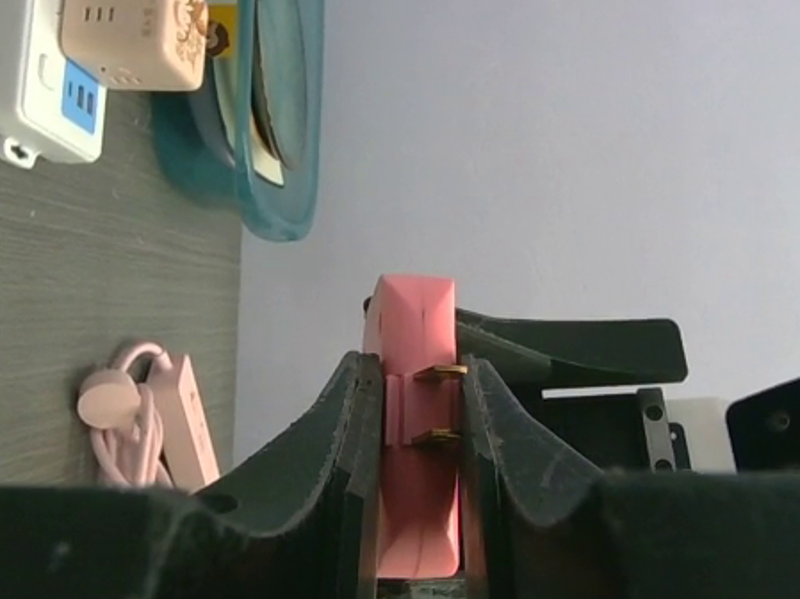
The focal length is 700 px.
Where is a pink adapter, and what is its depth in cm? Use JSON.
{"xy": [410, 316], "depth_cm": 14.6}
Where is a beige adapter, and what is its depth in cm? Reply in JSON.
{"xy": [134, 22], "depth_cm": 35.8}
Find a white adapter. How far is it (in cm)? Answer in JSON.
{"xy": [43, 104], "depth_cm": 34.9}
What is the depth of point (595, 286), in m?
0.79
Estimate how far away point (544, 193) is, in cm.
80.4
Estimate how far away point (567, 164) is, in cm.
80.6
